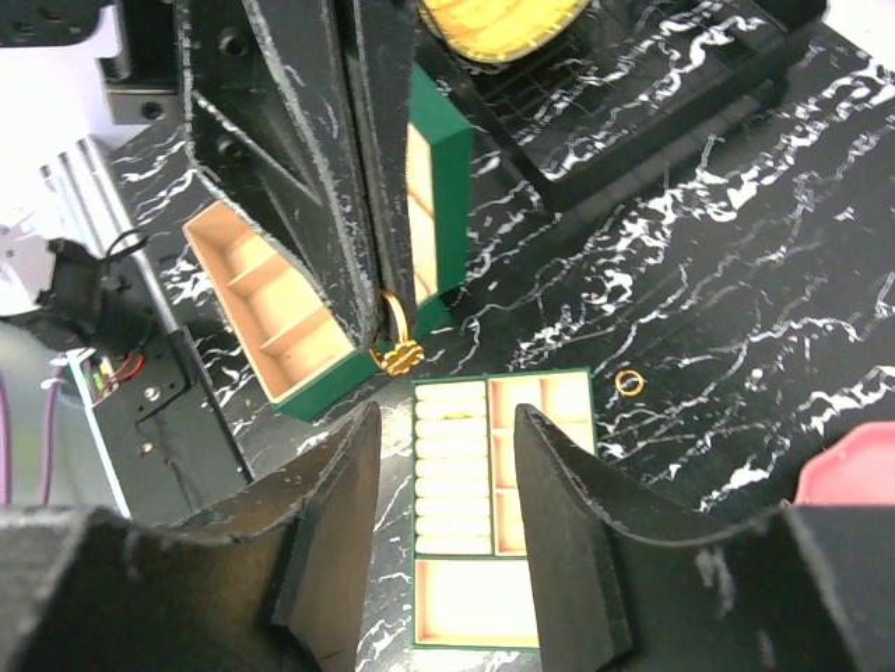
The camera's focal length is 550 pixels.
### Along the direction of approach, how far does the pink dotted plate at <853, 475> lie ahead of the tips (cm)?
10.1 centimetres

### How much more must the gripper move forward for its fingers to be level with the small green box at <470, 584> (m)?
0.051 metres

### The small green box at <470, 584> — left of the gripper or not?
No

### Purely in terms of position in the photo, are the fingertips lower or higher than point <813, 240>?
Lower

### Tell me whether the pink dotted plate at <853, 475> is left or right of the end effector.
Right

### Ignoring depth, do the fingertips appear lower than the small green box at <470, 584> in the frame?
No

